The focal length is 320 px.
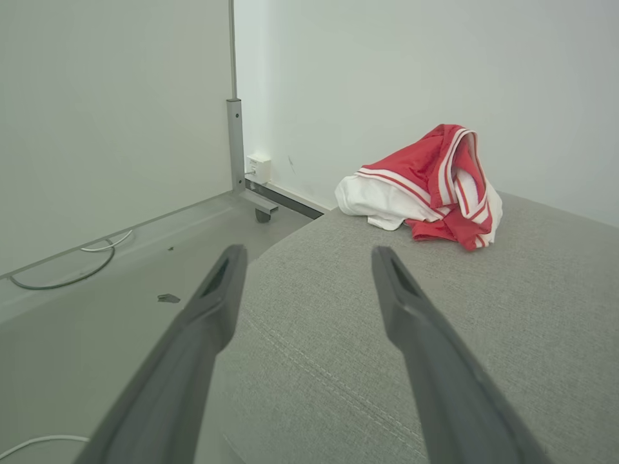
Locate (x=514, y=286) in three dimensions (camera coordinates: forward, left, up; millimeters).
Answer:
(307, -201, -54)

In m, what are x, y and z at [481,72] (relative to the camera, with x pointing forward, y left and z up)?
(0.663, -0.359, 0.333)

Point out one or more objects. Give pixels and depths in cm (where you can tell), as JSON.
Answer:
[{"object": "cable", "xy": [78, 279]}, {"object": "floor", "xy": [13, 361], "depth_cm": 53.7}]

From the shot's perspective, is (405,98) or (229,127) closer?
(405,98)

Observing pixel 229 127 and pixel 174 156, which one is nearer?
pixel 174 156

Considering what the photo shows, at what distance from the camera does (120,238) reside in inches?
34.32

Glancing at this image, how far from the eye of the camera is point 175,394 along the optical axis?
59mm

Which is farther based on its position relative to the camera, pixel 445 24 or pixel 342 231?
pixel 445 24

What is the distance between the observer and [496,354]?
24.8 centimetres

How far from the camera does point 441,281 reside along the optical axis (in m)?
0.32

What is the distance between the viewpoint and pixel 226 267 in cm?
9.4

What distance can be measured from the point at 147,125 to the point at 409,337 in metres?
0.85

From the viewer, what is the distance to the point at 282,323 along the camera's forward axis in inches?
11.09

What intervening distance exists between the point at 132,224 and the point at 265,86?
23.48 inches

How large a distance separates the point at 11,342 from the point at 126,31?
0.69 meters

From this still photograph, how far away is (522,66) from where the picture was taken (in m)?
0.62

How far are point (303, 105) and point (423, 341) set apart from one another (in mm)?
976

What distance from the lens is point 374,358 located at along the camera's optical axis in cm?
25.2
